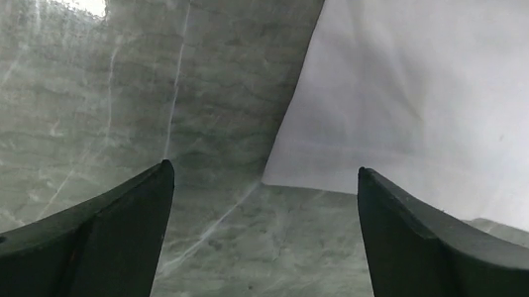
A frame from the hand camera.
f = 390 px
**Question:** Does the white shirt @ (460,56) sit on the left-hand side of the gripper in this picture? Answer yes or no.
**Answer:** No

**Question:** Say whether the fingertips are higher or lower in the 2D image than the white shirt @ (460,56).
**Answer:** Lower

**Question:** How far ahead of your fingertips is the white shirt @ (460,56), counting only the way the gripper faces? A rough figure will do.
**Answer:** About 0.04 m

